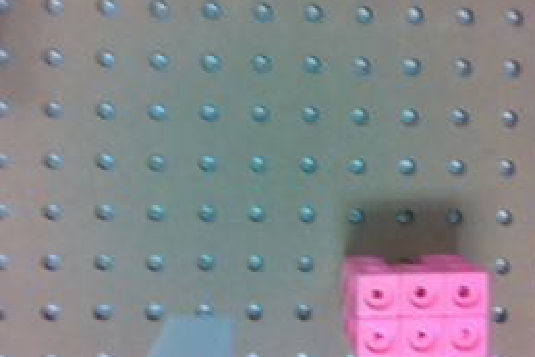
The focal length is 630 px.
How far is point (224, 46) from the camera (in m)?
0.315
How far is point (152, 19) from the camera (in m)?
0.313
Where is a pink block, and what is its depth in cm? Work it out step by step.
Position in the image: (467, 333)
Opposite edges: (446, 336), (486, 336)
Apparent size = 486 − 446 = 40 px
True size ≈ 1.8 cm
Distance from the camera = focal length × true size ÷ apparent size = 630 × 1.8 ÷ 40 = 28.4 cm
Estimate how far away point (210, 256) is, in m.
0.321
